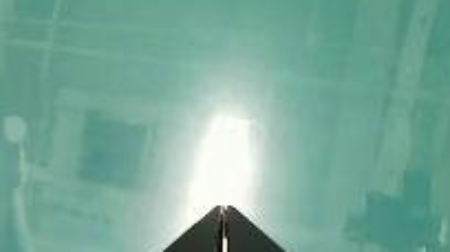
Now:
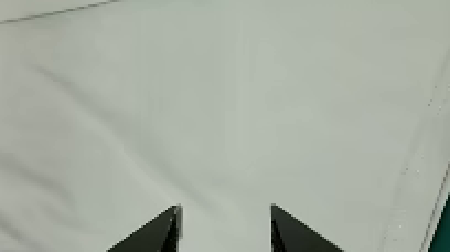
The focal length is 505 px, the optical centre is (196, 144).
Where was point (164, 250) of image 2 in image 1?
on the gripper
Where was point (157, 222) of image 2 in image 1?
on the gripper
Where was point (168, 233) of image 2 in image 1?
on the gripper
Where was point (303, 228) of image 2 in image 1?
on the gripper
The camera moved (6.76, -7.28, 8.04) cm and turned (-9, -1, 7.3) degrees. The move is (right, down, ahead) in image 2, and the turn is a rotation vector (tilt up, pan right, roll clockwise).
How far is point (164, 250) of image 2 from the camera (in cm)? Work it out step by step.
Match in image 1: it moves with the camera, so can't triangulate
Depth by eye: about 14.0 cm
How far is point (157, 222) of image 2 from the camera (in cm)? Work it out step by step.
Match in image 1: it moves with the camera, so can't triangulate
Depth by eye: about 15.1 cm
